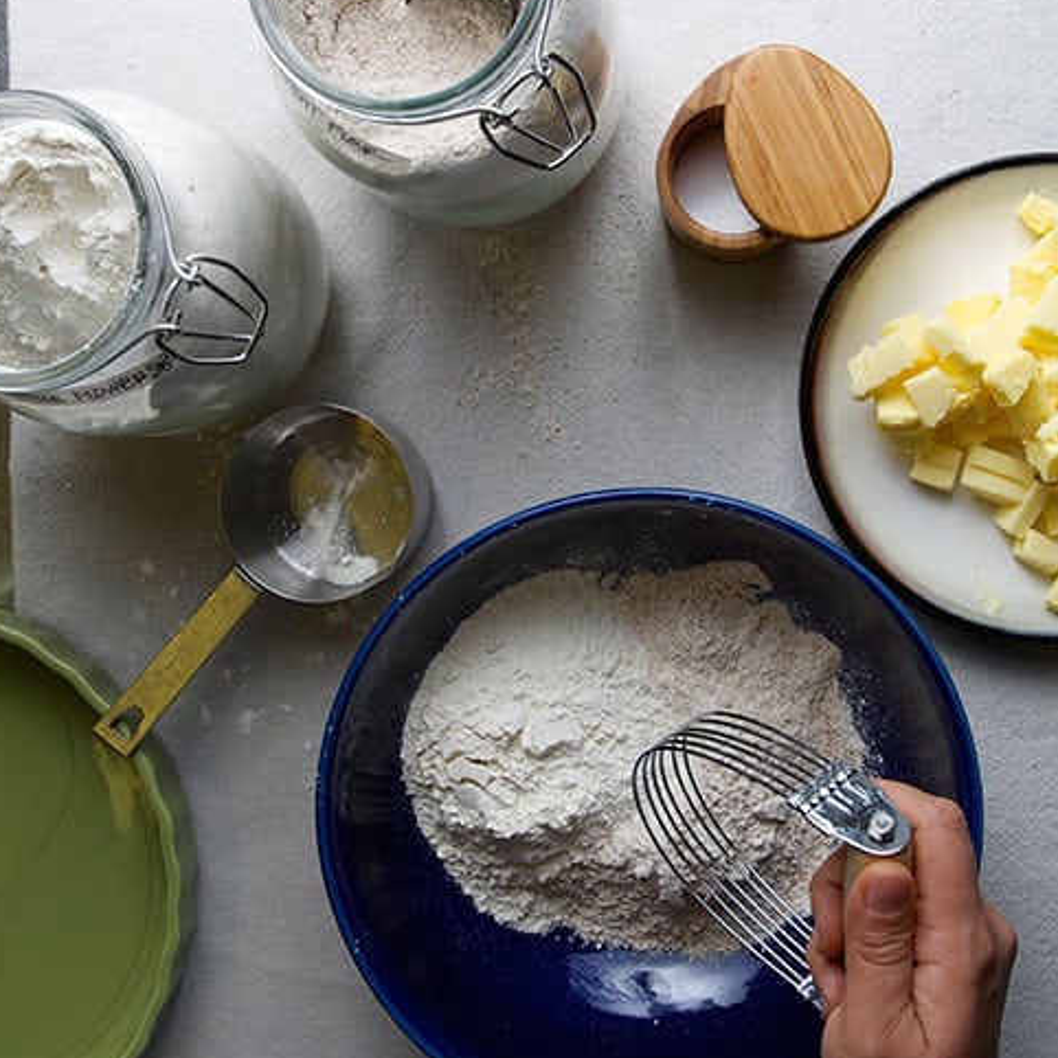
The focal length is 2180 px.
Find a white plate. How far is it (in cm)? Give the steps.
Pixel: (931, 277)
Edges: (936, 611), (997, 163)
Span in pixels = sqrt((997 - 936)^2 + (611 - 163)^2) = 452 px
Real span ≈ 19.1 cm
Depth = focal length * real span / span in pixels = 2180 * 19.1 / 452 = 92.1 cm
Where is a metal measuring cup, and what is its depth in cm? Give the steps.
Pixel: (290, 536)
Edges: (102, 738), (391, 431)
Span in pixels = sqrt((391 - 102)^2 + (738 - 431)^2) = 422 px
Real span ≈ 18.4 cm
Depth = focal length * real span / span in pixels = 2180 * 18.4 / 422 = 95.1 cm
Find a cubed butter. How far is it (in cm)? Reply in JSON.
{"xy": [1050, 407], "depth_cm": 89.3}
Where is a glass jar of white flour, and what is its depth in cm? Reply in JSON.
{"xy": [73, 251], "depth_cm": 82.9}
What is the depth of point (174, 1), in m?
0.968
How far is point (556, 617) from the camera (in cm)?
94.0
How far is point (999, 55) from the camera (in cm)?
93.9
